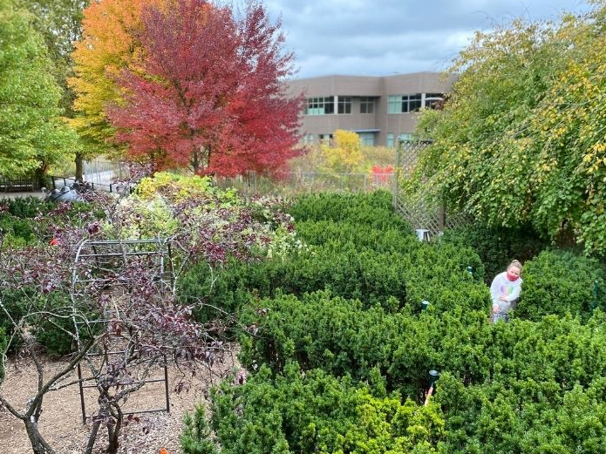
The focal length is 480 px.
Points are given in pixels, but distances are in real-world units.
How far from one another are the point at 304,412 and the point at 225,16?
10.1m

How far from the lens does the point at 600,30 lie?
762 cm

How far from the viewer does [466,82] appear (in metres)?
9.10

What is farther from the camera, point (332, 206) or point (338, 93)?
point (338, 93)

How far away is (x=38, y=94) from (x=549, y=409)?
37.5 feet

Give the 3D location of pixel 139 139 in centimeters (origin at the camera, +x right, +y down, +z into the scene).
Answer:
(-373, -199, 1097)

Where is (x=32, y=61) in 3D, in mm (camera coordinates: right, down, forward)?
(-5934, -3634, 10521)

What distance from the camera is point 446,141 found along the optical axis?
8.88m

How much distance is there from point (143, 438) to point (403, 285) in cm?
333

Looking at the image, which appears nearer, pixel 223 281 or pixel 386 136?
pixel 223 281

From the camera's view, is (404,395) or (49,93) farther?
(49,93)

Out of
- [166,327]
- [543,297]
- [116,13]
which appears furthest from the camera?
[116,13]

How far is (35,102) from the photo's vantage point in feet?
35.6

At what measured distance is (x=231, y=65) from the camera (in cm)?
1072

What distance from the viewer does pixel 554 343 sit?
158 inches

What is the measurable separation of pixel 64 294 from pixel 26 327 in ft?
5.16

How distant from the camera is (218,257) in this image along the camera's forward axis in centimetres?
550

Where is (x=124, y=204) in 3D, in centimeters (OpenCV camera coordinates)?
(-319, -40, 852)

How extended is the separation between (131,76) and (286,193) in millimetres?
5906

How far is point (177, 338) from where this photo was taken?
339 cm

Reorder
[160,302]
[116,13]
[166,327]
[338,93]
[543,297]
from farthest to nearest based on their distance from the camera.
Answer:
[338,93] > [116,13] > [543,297] > [160,302] > [166,327]

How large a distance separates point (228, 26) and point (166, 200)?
5.04m

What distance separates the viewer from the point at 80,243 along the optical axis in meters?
4.90
